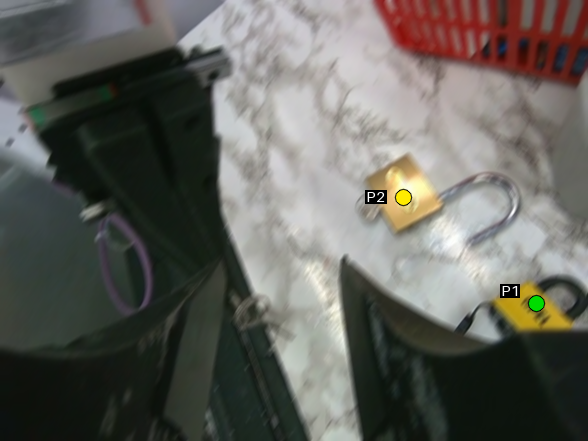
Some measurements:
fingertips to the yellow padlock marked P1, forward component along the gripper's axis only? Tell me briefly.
Approximately 4.5 centimetres.

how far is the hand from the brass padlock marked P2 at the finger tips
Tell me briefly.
23.1 centimetres, roughly.

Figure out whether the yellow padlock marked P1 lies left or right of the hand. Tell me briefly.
Right, judging by the image.

